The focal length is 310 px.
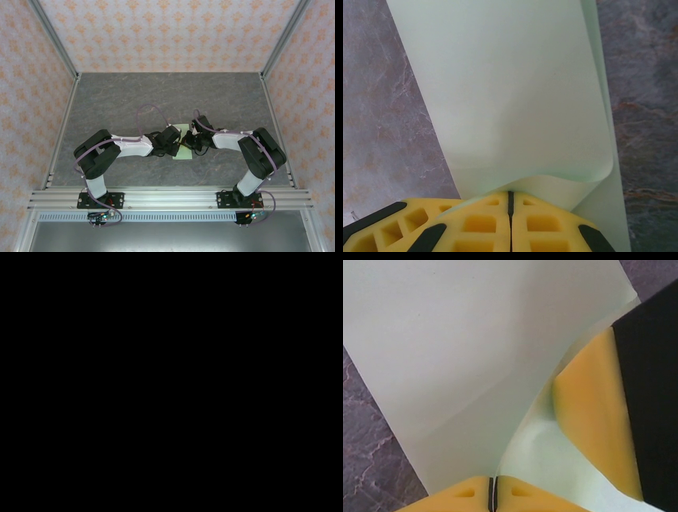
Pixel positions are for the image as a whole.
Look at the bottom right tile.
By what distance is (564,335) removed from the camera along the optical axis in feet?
0.346

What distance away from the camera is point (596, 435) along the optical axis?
74 millimetres

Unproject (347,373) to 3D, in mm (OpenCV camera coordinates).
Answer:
(-47, -3, 87)

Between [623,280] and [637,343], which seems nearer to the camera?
[637,343]

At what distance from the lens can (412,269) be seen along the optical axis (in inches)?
3.67

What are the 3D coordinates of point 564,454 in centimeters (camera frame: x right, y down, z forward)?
(1.7, 2.2, 10.3)

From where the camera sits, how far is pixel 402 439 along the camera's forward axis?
0.091 m

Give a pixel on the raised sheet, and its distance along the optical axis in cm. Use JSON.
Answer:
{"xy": [452, 305], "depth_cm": 9.6}

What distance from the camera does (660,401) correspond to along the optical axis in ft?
0.194

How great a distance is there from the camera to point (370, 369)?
0.292 feet

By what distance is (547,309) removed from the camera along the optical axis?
0.342ft

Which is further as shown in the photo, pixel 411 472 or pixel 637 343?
pixel 411 472

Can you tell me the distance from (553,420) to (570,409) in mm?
17

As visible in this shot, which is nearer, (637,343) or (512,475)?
(637,343)

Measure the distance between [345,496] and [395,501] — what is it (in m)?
0.014

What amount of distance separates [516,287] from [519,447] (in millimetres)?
52

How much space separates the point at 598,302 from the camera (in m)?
0.110

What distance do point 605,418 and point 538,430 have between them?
0.115ft
